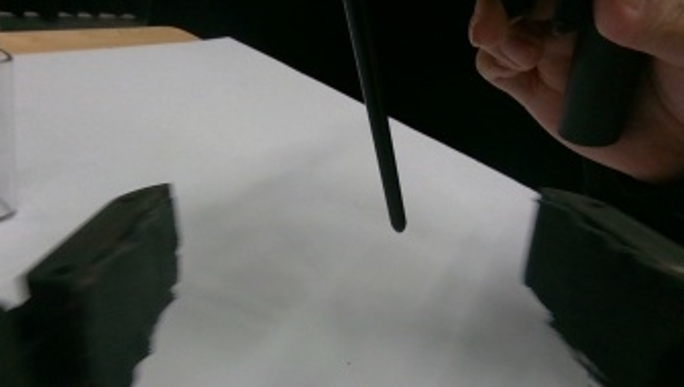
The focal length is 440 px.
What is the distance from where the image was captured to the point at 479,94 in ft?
3.17

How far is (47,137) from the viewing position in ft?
0.94

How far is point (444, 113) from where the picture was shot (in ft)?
3.33

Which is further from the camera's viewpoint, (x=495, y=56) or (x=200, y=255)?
(x=200, y=255)

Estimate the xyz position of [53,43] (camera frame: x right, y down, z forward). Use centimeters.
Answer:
(-31.3, -16.3, 45.8)

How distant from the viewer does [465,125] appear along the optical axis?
99.6 cm

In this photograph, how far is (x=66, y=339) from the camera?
59 millimetres

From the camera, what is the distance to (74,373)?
0.06 metres

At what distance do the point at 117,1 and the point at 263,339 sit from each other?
2.57 m

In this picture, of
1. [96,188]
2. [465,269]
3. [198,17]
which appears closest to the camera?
[96,188]

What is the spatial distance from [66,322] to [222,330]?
16.1 centimetres

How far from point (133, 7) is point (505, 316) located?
2.64 m

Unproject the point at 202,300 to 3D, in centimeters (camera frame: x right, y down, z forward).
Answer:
(-7.2, 5.5, 22.2)

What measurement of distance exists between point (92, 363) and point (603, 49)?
18.9 cm

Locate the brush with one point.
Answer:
[385, 155]

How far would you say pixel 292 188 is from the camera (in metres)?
0.34

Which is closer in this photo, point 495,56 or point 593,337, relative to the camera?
point 593,337

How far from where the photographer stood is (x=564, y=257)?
0.280 feet
